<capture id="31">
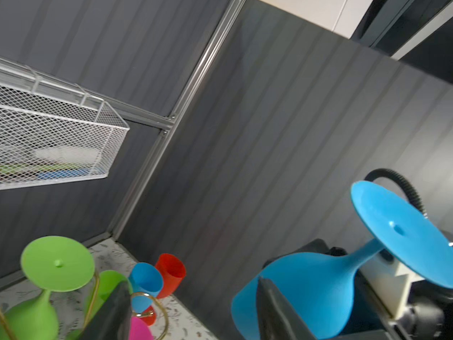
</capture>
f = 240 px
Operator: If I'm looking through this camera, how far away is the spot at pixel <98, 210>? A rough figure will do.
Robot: That's 76 centimeters.
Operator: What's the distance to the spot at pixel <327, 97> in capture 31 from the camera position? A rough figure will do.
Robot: Approximately 75 centimeters.
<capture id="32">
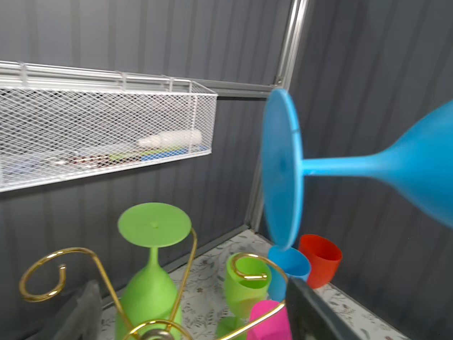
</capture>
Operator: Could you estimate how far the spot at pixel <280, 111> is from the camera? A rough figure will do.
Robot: Somewhere near 12 centimeters.
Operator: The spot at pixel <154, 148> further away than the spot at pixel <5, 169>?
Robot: yes
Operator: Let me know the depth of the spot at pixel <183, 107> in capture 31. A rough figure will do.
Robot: I'd say 83 centimeters.
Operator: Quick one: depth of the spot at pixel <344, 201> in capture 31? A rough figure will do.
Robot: Around 76 centimeters.
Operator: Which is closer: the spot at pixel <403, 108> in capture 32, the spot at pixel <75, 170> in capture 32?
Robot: The spot at pixel <75, 170> in capture 32 is the nearer one.
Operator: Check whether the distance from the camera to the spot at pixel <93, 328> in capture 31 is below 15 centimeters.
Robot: yes
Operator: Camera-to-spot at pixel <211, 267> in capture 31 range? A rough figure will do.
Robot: About 85 centimeters from the camera.
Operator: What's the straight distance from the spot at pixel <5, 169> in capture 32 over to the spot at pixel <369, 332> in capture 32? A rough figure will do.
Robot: Roughly 76 centimeters in a straight line.
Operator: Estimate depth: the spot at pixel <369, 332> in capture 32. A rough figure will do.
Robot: The depth is 62 centimeters.
